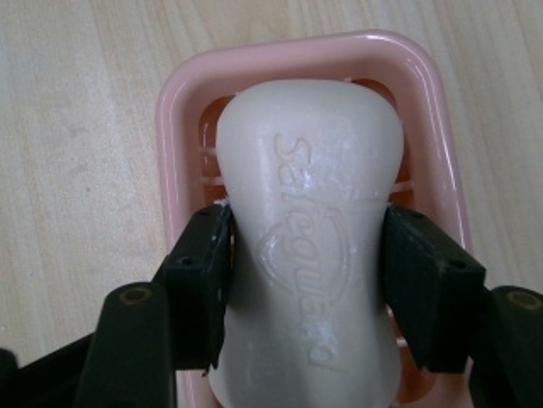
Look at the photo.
Q1. Compute the norm of the vector from pixel (435, 131) to pixel (272, 155). Use cm. Just the number.
A1. 5.5

Q2. Estimate the distance from the camera to pixel (396, 201). Use cm. Just the number.
A2. 10.5

Q3. Range to pixel (479, 191), in cm? Just the number.
A3. 13.8

Q4. how far is it pixel (375, 306) to pixel (396, 201)
Use cm. Just the number.
A4. 3.5

